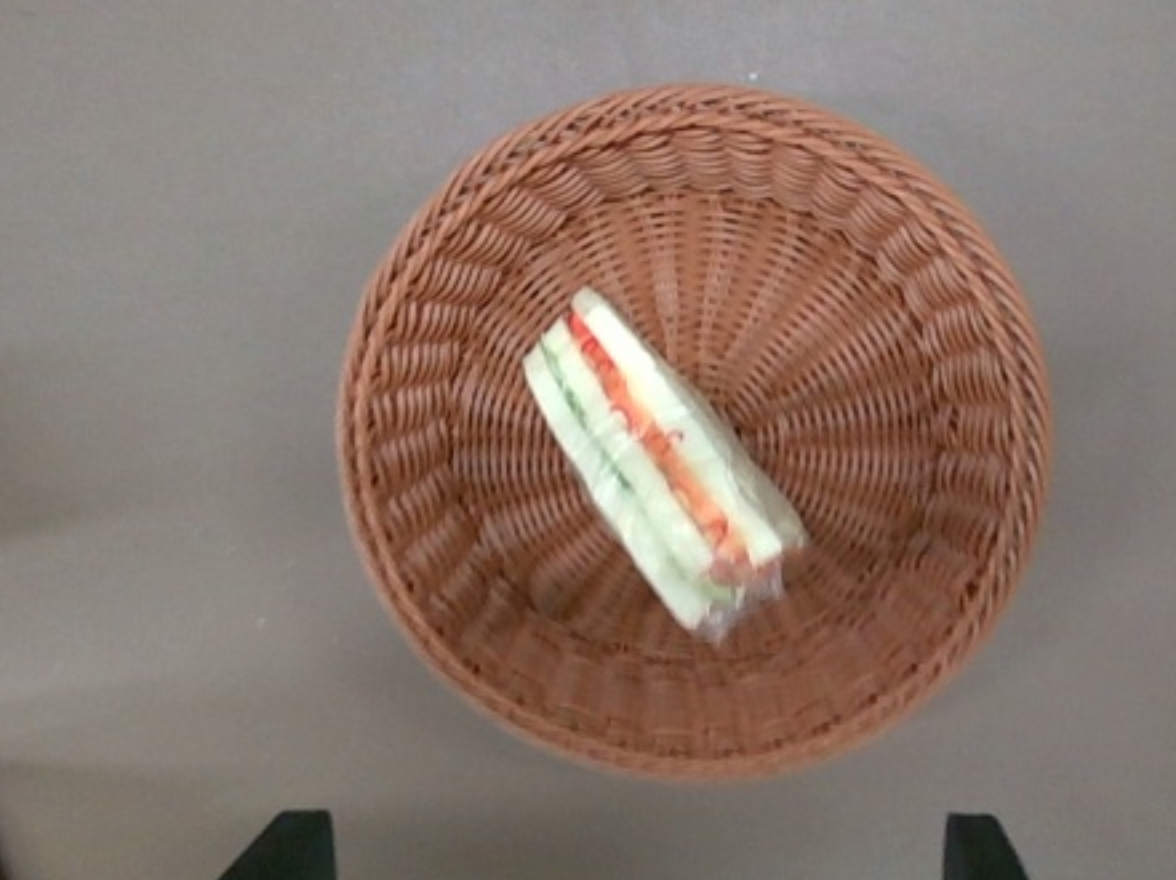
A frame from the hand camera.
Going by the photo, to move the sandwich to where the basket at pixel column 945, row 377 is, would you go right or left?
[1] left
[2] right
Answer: 2
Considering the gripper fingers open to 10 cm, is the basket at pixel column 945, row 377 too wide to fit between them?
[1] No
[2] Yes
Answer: 2
